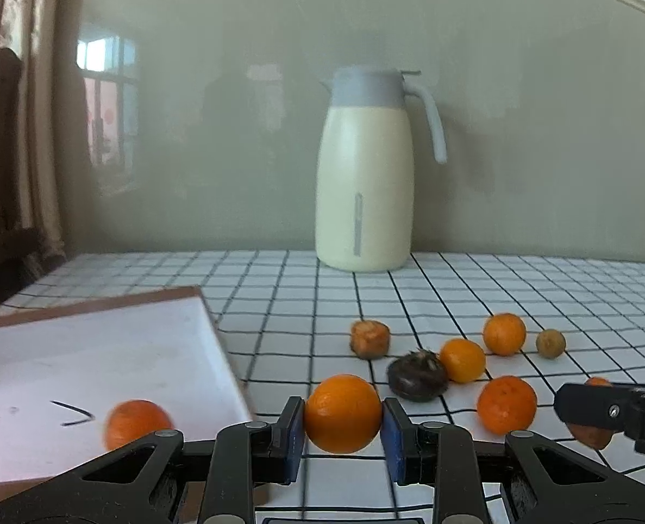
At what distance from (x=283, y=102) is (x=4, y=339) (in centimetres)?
51.2

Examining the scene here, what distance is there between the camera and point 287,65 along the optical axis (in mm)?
597

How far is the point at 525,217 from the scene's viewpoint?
0.650m

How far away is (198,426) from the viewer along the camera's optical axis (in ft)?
0.788

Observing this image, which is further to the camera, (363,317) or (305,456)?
(363,317)

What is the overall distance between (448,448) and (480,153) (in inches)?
24.88

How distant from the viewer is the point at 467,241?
0.664m

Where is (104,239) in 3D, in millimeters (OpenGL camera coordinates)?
(-404, 51, -676)

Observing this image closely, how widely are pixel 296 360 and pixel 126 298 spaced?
0.162m

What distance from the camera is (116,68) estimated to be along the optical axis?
59.4 cm

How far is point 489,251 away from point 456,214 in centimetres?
9.2

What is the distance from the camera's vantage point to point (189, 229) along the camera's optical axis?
669 millimetres

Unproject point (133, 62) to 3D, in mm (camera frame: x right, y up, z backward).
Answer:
(-329, 355, -593)

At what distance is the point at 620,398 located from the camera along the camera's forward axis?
11.3cm

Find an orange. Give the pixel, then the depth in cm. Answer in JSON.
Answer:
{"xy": [344, 412], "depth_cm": 12.9}

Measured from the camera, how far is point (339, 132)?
0.505 metres

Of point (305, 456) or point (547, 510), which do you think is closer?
point (547, 510)

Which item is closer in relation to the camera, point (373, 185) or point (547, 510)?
point (547, 510)
